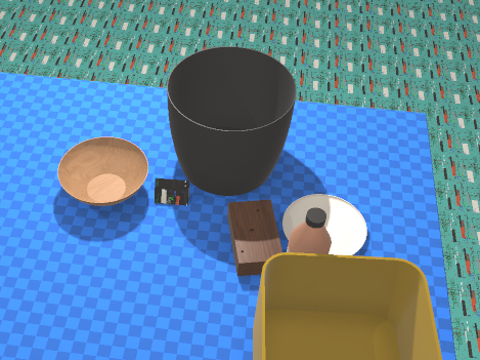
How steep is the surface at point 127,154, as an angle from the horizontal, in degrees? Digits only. 52
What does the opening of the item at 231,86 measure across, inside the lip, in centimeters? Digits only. 23.0
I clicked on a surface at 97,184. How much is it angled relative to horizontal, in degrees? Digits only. 0
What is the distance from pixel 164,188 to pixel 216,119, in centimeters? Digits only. 22.3
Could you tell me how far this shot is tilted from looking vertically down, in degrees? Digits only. 42
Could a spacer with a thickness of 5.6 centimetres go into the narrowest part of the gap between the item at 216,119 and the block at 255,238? no
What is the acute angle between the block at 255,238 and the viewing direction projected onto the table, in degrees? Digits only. 12
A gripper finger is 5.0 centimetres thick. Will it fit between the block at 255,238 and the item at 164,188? yes
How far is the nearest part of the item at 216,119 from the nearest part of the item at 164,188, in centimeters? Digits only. 1.8
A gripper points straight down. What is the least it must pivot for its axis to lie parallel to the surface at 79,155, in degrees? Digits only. 35
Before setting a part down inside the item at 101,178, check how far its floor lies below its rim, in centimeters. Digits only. 5.6
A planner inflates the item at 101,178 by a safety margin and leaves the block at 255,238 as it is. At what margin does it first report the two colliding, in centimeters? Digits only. 16.0
